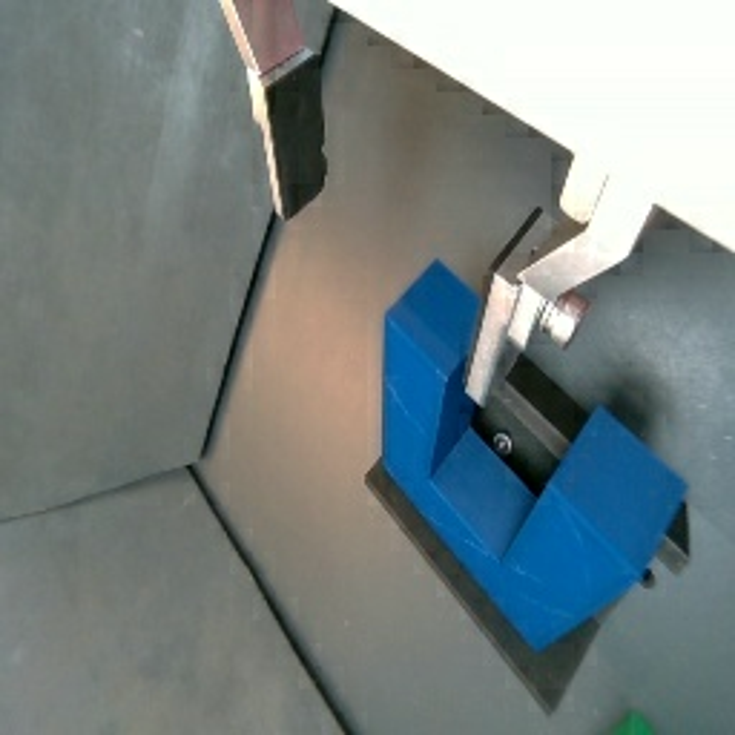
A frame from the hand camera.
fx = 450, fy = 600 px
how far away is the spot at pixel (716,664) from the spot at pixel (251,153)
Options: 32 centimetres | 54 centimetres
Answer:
32 centimetres
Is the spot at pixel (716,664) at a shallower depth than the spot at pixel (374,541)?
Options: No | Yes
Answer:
Yes
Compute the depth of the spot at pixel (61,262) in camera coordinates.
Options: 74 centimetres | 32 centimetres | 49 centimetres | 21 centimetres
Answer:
32 centimetres
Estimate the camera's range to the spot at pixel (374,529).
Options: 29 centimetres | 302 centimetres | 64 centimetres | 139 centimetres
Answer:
29 centimetres
